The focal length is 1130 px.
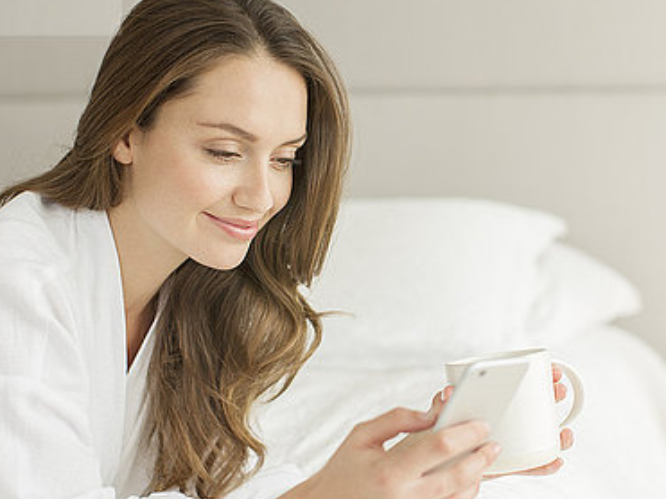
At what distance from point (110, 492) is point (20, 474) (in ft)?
0.31

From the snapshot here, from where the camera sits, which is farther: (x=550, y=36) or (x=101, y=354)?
(x=550, y=36)

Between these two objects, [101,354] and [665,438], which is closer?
[101,354]

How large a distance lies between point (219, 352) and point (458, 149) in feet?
3.69

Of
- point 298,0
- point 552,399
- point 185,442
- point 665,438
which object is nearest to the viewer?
point 552,399

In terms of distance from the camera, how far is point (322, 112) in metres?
1.21

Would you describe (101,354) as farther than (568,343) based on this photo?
No

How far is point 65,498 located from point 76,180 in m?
0.33

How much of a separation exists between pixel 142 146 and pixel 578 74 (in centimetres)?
136

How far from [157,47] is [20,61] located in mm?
1234

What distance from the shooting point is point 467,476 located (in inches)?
33.3

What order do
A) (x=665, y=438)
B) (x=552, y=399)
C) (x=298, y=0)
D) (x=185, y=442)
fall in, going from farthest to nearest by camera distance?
(x=298, y=0)
(x=665, y=438)
(x=185, y=442)
(x=552, y=399)

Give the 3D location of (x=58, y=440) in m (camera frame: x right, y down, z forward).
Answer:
(-0.22, 0.15, 0.92)

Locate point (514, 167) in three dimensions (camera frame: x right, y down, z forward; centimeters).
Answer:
(37, -17, 228)

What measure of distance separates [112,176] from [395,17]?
1.24 meters

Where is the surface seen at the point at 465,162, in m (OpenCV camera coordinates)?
(0.27, -0.18, 2.29)

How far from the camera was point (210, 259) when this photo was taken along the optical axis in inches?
43.9

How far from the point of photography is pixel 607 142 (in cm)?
225

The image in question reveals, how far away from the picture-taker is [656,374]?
2.06m

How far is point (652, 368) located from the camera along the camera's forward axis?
207 cm

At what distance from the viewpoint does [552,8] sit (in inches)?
88.8

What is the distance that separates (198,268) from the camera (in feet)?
4.18

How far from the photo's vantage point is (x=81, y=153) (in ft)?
3.66
